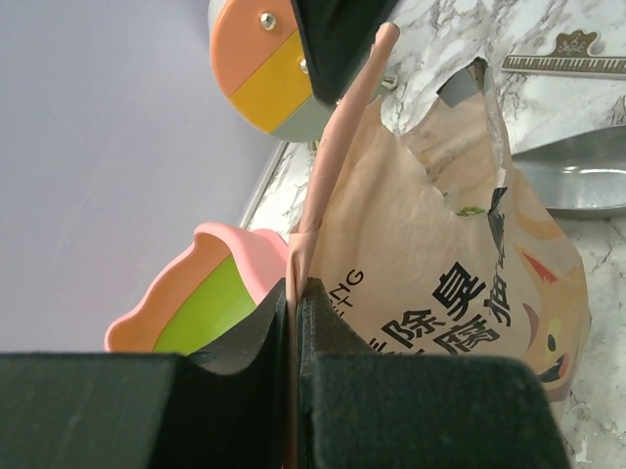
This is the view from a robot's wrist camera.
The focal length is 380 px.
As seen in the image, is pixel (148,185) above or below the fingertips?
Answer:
above
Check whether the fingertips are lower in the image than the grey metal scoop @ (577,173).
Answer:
yes
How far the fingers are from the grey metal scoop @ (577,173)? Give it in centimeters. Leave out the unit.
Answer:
33.9
